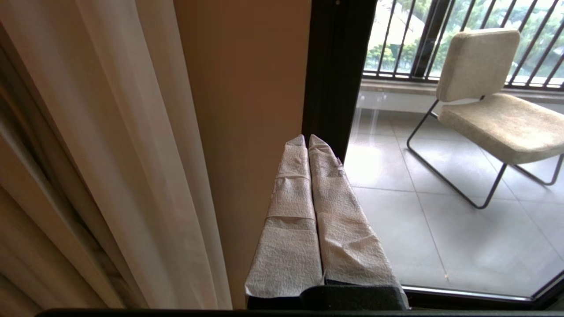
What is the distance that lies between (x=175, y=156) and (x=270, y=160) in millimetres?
213

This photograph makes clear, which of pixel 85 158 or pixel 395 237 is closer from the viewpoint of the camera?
pixel 85 158

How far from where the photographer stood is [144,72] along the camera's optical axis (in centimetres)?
45.8

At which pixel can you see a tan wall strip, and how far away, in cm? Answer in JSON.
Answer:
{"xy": [246, 110], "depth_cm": 59.9}

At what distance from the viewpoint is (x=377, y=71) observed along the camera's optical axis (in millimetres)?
2111

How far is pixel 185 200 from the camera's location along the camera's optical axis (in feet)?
1.958

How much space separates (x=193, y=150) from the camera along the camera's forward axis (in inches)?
22.66

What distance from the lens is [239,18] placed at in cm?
49.9

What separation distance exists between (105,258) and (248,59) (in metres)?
0.550

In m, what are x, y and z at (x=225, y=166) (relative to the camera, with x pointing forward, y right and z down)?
(0.686, -0.138, 0.007)

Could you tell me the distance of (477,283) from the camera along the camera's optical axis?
127.0 centimetres

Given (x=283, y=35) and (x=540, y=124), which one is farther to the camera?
(x=540, y=124)

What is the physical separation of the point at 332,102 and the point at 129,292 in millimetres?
670

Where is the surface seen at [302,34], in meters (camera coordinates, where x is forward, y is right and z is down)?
(0.506, 0.033, -0.229)

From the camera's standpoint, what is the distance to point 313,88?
0.640 m

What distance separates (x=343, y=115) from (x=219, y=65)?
328mm

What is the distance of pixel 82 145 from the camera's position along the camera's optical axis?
1.546 feet

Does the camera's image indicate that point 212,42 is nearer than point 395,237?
Yes
